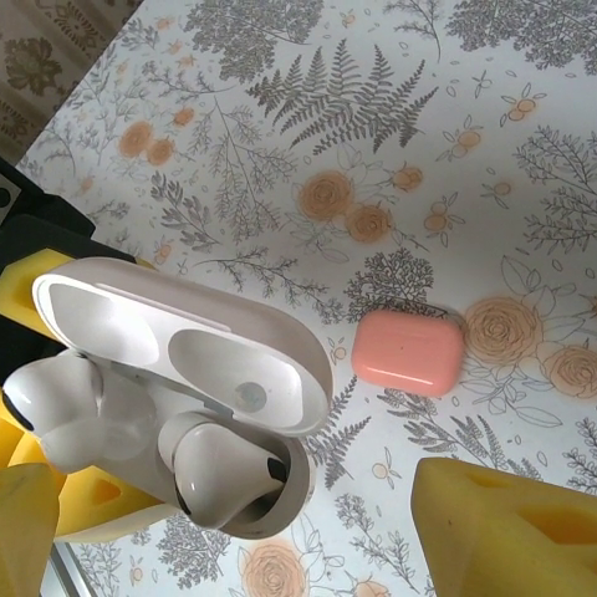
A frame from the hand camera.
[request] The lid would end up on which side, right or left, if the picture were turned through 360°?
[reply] left
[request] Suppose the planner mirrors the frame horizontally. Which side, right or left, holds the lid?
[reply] right
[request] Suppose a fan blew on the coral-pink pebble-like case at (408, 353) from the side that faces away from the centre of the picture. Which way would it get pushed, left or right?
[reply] left
